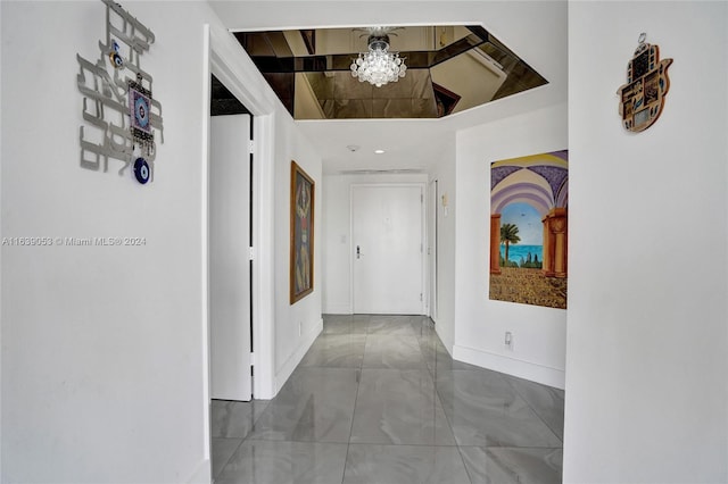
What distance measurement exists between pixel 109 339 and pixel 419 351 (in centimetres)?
302

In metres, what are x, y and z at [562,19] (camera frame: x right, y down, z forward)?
(0.94, -1.05, 1.59)

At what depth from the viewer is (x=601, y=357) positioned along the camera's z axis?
42.6 inches

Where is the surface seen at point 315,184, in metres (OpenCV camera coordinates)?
(-0.57, -0.68, 3.96)

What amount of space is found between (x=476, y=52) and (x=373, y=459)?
8.28 ft

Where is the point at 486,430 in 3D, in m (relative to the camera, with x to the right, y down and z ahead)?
(0.75, 1.16, 2.06)

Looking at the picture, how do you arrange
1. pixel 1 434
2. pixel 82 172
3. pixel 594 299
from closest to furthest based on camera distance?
pixel 1 434, pixel 82 172, pixel 594 299

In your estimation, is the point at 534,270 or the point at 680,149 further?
the point at 534,270

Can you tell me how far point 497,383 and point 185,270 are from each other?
8.31 feet

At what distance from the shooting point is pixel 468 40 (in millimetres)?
2064

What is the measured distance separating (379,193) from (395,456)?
13.0ft

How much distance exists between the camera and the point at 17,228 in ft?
2.49

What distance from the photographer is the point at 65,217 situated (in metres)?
0.87

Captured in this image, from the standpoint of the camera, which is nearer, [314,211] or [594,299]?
[594,299]

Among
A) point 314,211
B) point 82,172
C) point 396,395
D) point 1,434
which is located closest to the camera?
point 1,434

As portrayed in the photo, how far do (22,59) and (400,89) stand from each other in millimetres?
2279

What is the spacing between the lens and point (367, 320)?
16.0 ft

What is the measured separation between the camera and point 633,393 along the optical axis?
94 cm

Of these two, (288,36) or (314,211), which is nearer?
(288,36)

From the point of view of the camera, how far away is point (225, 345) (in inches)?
94.6

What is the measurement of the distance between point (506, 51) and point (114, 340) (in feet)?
7.94

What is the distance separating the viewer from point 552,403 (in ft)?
7.94

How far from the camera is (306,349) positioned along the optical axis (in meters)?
3.51
